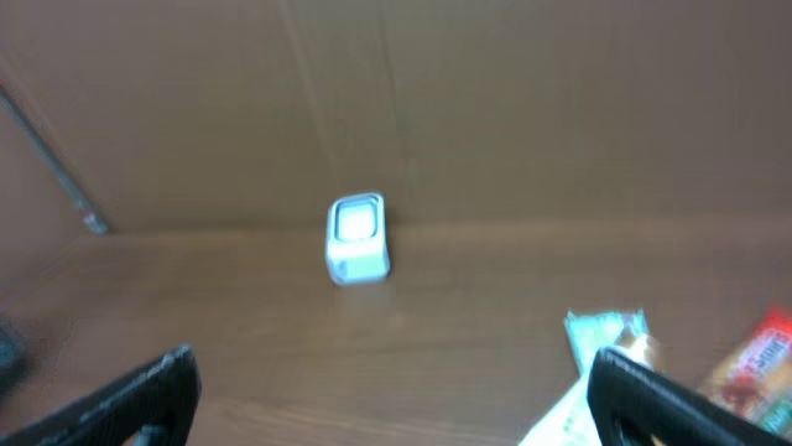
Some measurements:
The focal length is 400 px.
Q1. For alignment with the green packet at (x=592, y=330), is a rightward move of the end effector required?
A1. Yes

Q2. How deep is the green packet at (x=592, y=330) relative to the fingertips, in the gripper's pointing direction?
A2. 11.7 inches

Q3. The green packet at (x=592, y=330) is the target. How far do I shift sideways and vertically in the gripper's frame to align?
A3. 9.0 inches to the right; 9.2 inches down

